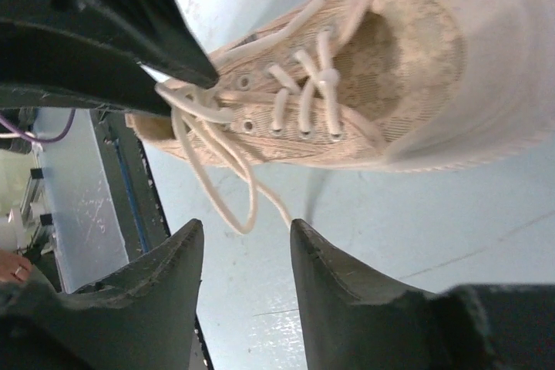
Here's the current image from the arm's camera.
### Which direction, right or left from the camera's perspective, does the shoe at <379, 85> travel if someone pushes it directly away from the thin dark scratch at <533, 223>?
left

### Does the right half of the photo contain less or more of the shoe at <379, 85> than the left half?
more

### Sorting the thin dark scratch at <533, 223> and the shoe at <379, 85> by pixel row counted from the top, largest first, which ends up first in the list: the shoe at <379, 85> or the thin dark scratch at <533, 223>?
the thin dark scratch

